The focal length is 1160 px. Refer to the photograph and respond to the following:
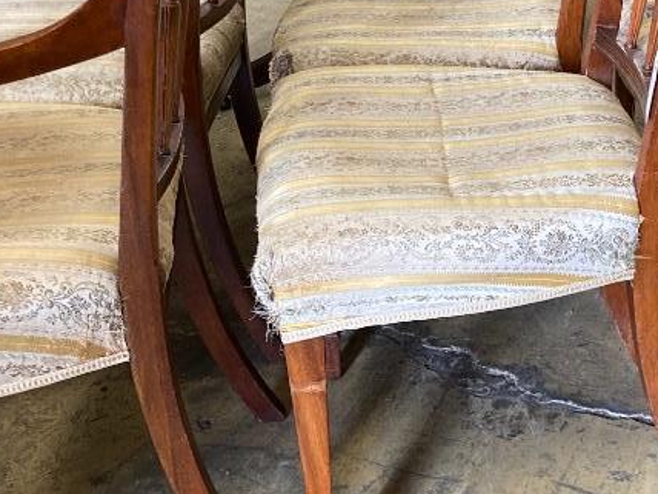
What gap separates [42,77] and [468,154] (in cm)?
65

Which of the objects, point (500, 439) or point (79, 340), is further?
point (500, 439)

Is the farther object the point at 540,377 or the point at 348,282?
the point at 540,377

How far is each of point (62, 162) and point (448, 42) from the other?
0.62m

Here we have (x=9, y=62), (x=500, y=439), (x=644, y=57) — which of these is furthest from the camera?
(x=500, y=439)

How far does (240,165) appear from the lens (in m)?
2.50

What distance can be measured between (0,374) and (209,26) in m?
0.68

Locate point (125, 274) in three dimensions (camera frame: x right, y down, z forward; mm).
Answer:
(-201, 27, 1181)

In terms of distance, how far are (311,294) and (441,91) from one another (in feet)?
1.40

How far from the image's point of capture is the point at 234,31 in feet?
6.17

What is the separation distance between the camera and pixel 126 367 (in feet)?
6.19

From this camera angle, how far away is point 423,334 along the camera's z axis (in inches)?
75.1

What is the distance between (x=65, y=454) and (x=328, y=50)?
2.28ft

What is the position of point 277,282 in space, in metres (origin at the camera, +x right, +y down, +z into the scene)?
(-0.05, 0.04, 1.24)

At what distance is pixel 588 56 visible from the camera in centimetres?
163

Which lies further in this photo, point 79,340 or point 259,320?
point 259,320

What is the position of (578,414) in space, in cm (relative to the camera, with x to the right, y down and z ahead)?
(37, 24, 167)

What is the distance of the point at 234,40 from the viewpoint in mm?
1877

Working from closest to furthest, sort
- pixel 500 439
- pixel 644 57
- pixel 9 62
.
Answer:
pixel 9 62 → pixel 644 57 → pixel 500 439

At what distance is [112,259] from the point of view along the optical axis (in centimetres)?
119

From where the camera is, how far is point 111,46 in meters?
1.08

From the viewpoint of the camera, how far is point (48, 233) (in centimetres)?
120

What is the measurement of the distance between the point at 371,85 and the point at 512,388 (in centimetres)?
52
